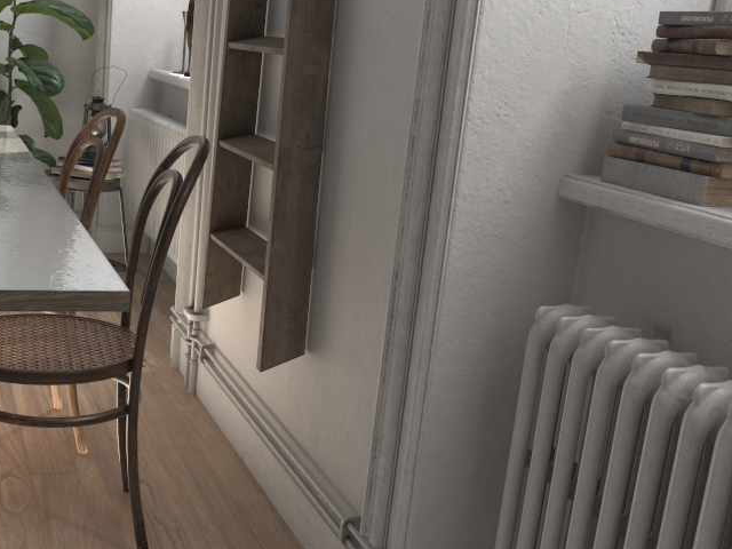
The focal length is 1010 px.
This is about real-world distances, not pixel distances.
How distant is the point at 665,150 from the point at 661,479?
1.68ft

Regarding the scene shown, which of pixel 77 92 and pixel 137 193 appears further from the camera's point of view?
pixel 77 92

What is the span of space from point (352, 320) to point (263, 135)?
30.8 inches

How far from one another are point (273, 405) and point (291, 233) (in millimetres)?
534

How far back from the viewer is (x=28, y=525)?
2276 millimetres

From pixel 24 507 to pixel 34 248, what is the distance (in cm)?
103

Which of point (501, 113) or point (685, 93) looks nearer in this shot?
point (685, 93)

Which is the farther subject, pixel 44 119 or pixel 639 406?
pixel 44 119

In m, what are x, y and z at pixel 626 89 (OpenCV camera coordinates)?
(0.46, -0.32, 1.83)

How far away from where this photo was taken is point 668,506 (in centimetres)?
138

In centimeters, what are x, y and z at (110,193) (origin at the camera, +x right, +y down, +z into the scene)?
(-131, -41, 514)

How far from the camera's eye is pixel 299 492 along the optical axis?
2.37m

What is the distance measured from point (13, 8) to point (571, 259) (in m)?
3.69

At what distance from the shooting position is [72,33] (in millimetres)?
5234

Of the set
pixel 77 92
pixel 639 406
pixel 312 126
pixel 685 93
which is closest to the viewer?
pixel 639 406

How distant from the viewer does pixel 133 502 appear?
218cm

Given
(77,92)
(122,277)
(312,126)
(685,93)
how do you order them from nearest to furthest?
1. (685,93)
2. (312,126)
3. (122,277)
4. (77,92)

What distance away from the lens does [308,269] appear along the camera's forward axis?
2338 mm

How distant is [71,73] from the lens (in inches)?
208

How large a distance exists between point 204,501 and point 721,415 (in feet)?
4.92

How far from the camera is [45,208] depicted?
1919 mm

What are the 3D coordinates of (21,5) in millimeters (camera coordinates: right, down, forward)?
(-1638, -1280, 4765)

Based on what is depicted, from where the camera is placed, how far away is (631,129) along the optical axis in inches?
68.0
